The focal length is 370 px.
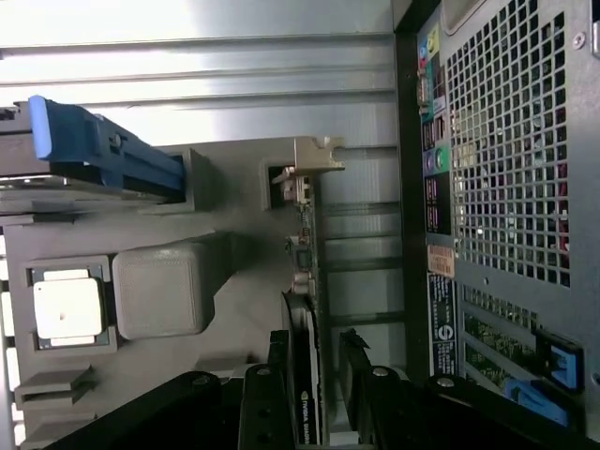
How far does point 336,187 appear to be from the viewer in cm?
26.2

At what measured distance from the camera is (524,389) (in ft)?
0.465

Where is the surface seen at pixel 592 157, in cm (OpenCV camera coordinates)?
(8.9, -2.2, 11.1)

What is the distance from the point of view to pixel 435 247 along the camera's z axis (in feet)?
0.765

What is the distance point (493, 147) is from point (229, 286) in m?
0.181

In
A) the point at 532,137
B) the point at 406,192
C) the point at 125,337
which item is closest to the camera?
the point at 125,337

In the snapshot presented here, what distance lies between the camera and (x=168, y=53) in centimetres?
25.4

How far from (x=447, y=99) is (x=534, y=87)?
0.072 meters

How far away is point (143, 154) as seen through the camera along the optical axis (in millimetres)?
156

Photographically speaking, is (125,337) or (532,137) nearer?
(125,337)

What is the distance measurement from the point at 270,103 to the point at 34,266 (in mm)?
191

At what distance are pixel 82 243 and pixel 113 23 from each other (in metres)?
0.153

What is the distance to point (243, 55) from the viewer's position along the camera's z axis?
0.839 feet

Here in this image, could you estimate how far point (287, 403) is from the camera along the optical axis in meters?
0.086

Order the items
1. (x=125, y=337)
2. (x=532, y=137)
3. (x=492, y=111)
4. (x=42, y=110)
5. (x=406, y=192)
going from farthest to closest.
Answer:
(x=406, y=192) > (x=492, y=111) > (x=532, y=137) > (x=125, y=337) > (x=42, y=110)

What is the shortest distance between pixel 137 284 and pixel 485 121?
165 mm

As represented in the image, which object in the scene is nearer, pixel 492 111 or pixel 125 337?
pixel 125 337

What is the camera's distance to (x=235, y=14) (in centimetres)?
25.4

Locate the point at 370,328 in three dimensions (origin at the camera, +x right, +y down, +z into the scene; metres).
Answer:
(0.052, 0.072, 0.267)

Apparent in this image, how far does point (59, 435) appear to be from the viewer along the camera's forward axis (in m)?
0.233

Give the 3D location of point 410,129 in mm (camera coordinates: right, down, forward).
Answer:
(73, -66, 244)

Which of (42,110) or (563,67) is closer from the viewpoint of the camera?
(42,110)
